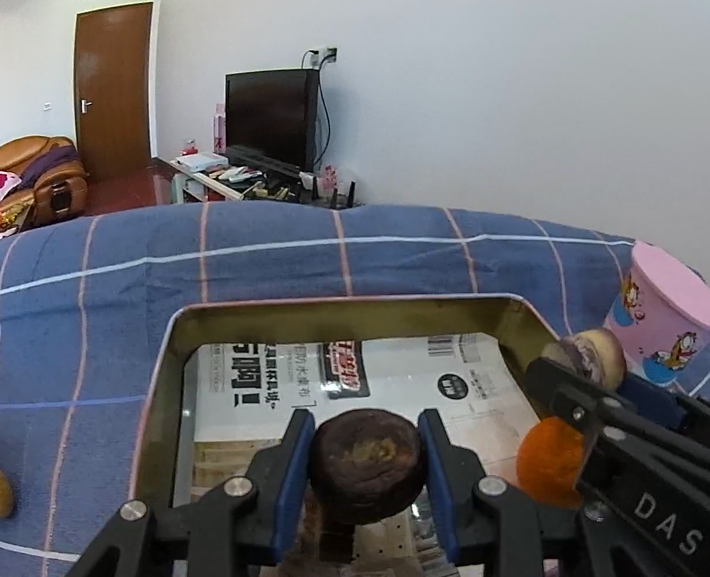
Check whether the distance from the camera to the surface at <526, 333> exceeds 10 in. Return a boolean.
False
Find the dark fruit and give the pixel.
<367, 473>
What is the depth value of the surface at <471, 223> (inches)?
About 10.5 in
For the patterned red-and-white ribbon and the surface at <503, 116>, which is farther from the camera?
Not visible
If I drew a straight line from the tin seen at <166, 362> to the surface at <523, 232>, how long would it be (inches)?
About 10.6 in
